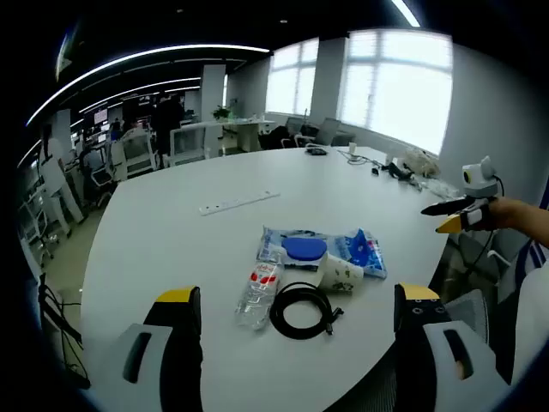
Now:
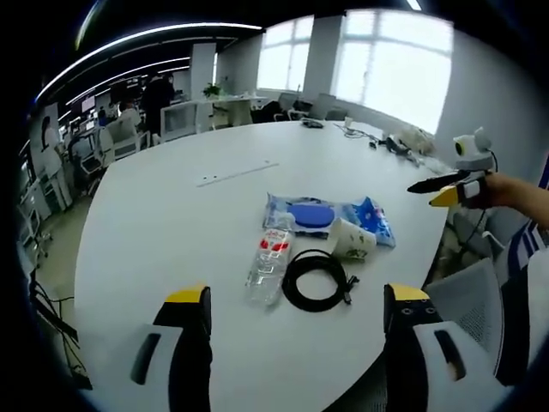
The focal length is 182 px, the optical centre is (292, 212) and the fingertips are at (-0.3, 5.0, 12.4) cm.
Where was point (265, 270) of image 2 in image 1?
[252, 300]
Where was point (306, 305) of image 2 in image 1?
[291, 333]
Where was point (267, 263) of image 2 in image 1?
[255, 294]
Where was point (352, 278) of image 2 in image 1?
[337, 310]
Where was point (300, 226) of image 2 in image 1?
[292, 258]
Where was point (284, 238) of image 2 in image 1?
[272, 271]
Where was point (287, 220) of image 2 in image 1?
[279, 254]
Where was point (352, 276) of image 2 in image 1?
[337, 308]
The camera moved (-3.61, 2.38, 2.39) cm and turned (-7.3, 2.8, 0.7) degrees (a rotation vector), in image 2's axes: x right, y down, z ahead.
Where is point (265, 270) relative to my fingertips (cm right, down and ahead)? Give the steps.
In image 1: (252, 300)
Lens distortion: too large to triangulate
Depth ≈ 26.2 cm
Right of the camera ≈ -4.1 cm
Down from the camera ≈ 8.8 cm
From the fingertips = (right, down, depth) − fingertips = (-4.1, 8.8, 26.2) − (-0.3, 5.0, 12.4) = (-3.8, 3.8, 13.8) cm
Would the fingertips close on that exact spot? no
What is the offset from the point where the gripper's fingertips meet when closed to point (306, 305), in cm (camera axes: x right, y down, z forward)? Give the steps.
In image 1: (291, 333)
Lens distortion: too large to triangulate
Depth ≈ 25.4 cm
Right of the camera ≈ 2.2 cm
Down from the camera ≈ 14.5 cm
From the fingertips = (right, down, depth) − fingertips = (2.2, 14.5, 25.4) − (-0.3, 5.0, 12.4) = (2.5, 9.5, 13.0) cm
Would the fingertips close on that exact spot? no
